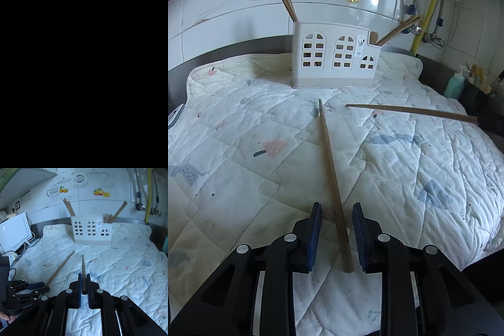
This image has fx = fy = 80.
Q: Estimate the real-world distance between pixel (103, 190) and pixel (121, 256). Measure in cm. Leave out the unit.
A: 39.5
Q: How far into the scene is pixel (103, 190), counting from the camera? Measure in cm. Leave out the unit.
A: 36.5
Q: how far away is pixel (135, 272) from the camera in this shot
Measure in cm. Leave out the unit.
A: 22.1
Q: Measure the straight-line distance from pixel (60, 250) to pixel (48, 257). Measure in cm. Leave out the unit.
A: 6.9
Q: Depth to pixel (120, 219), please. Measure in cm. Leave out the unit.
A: 42.4
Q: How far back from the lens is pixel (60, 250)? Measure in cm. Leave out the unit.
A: 36.9
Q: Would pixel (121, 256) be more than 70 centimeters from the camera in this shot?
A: No
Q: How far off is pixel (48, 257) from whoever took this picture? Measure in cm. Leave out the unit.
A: 32.9
